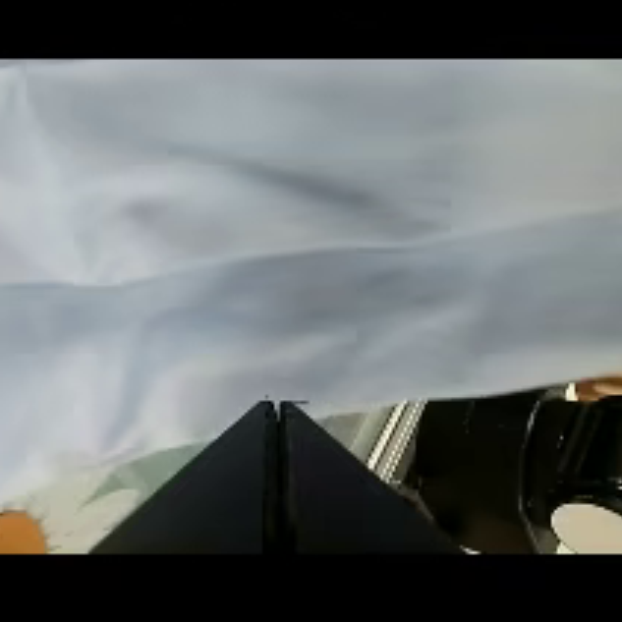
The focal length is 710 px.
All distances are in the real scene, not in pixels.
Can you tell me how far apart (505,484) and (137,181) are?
0.962 feet

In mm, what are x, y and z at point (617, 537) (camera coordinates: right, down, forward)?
(172, 127, 402)

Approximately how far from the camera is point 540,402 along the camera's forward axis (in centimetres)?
46.0

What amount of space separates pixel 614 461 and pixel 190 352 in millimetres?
264

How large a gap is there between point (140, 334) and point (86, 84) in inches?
3.83

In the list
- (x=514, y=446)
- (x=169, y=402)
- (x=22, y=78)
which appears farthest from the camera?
(x=514, y=446)

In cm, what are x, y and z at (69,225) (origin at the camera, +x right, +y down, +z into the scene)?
(-8.8, -3.1, 25.4)

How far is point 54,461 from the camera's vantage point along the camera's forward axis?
0.841 feet

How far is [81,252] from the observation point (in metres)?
0.26

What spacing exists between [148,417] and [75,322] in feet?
0.18

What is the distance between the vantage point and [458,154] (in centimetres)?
35.2

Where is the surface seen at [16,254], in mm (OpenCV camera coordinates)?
(-100, -19, 238)

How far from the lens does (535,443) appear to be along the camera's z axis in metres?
0.44

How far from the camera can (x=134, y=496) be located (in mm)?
289

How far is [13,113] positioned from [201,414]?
0.15m

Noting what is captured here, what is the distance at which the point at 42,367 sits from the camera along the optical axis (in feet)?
0.82

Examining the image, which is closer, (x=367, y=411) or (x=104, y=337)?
(x=104, y=337)

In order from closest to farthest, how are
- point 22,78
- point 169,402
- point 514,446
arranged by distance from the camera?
point 22,78 → point 169,402 → point 514,446

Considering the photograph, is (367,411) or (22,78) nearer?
(22,78)

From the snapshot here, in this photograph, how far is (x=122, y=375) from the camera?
0.28 metres

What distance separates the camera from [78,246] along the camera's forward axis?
258 mm

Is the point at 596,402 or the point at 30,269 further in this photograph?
the point at 596,402

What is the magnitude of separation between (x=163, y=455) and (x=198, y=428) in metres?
0.02
